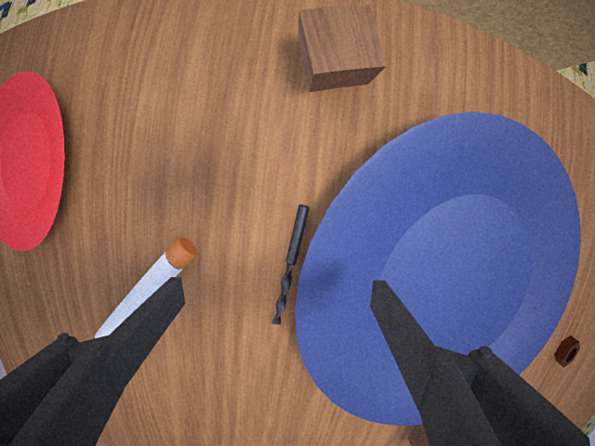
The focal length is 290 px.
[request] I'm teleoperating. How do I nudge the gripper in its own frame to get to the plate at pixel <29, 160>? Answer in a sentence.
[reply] I'd say 212 mm to the left, 78 mm up and 46 mm forward.
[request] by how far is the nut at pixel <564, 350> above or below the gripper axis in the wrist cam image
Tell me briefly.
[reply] 125 mm down relative to the gripper axis.
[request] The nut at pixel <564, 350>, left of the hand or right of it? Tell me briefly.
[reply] The nut at pixel <564, 350>? right.
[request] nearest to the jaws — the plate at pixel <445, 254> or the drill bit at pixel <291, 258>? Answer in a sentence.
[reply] That would be the drill bit.
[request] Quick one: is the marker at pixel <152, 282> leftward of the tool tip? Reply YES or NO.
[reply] YES
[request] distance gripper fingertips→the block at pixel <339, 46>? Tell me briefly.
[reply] 125 mm.
